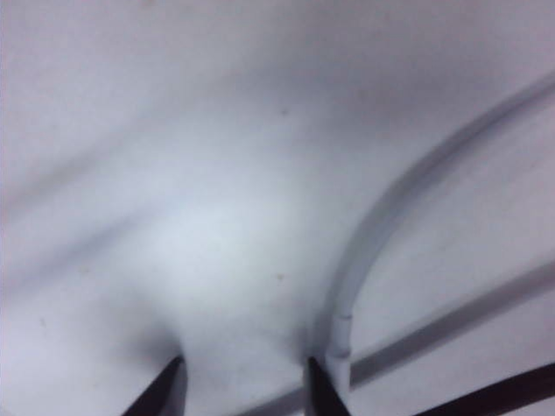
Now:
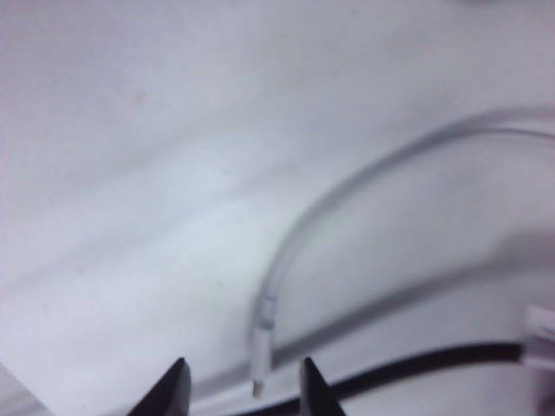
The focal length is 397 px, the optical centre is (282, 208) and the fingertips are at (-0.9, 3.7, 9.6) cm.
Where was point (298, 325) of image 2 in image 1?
[375, 338]
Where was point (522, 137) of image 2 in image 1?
out of view
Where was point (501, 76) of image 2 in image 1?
out of view
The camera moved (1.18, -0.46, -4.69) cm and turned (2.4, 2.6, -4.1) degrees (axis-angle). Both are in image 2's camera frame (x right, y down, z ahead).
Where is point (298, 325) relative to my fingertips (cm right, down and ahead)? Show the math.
Same point in image 1: (375, 338)
Lens distortion: small
Without the rotation = (375, 338) rotated by (-2.4, -2.6, 4.1) degrees = (347, 361)
Parallax in x = 347 - 298 = 49 px
Pixels from centre = 347 - 282 = 65 px
Depth = (focal length * move right - pixels from centre * move ahead) / parallax = (397 * 1.18 - 65 * (-4.69)) / 49 = (468.46 - (-304.85)) / 49 = 773.31 / 49 = 15.8 cm
Right of the camera = (x - centre x) * depth / focal length = (298 - 282) * 15.8 / 397 = 0.6 cm
Down from the camera = (y - centre y) * depth / focal length = (325 - 208) * 15.8 / 397 = 4.7 cm
From the fingertips = (right, down, depth) - fingertips = (0.6, 4.7, 15.8) - (-0.9, 3.7, 9.6) = (1.5, 1.0, 6.2) cm
Between the fingers? no
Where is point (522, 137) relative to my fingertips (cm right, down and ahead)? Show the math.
Same point in image 1: out of view, so can't triangulate
Depth: about 14.4 cm
Right of the camera = (x - centre x) * depth / focal length = (522 - 282) * 14.4 / 397 = 8.7 cm
Down from the camera = (y - centre y) * depth / focal length = (137 - 208) * 14.4 / 397 = -2.6 cm
From the fingertips = (right, down, depth) - fingertips = (8.7, -2.6, 14.4) - (-0.9, 3.7, 9.6) = (9.6, -6.3, 4.8) cm
Between the fingers? no
